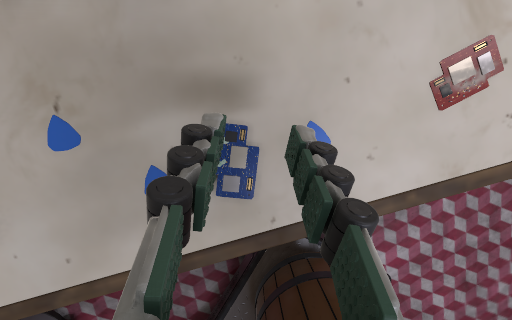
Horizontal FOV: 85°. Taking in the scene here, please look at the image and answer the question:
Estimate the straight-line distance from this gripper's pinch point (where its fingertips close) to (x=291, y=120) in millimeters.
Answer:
97

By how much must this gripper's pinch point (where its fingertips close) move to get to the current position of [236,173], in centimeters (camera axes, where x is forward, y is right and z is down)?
(9.1, -1.8, 1.6)

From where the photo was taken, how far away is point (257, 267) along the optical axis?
92.5 cm

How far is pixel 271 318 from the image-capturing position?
2.377 feet

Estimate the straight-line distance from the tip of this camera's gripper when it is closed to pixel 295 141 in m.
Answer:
0.021

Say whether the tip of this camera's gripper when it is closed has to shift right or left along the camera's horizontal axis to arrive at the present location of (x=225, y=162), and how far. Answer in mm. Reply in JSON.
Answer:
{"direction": "left", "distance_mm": 27}

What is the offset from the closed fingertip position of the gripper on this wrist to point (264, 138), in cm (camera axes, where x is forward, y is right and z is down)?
(8.9, 0.6, -1.4)

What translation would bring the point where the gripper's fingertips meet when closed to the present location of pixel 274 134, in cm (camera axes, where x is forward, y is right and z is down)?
(8.9, 1.5, -1.7)

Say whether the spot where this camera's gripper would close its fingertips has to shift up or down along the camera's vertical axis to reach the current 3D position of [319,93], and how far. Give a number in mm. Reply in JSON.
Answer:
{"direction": "up", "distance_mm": 52}

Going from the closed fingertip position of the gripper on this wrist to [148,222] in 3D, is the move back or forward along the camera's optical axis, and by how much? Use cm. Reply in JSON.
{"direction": "back", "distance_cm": 6.2}

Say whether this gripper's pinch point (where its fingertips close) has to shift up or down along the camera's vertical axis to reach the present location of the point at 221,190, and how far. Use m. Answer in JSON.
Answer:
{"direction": "down", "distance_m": 0.031}

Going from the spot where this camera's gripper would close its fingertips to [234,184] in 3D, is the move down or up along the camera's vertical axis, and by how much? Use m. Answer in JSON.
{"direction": "down", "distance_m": 0.026}

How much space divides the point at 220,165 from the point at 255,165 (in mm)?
30

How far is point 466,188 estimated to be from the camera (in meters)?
0.260

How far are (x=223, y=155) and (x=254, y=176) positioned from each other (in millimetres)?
33

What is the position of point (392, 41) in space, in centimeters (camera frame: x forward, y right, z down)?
(23.0, 11.3, -9.8)

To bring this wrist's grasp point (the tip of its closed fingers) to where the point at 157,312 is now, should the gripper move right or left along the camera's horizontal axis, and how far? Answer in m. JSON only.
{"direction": "left", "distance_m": 0.023}

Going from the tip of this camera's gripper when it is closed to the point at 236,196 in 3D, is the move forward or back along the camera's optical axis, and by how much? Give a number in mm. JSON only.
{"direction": "forward", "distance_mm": 95}

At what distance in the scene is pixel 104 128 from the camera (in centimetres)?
22.7

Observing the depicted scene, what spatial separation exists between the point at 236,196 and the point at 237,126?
2.41 inches
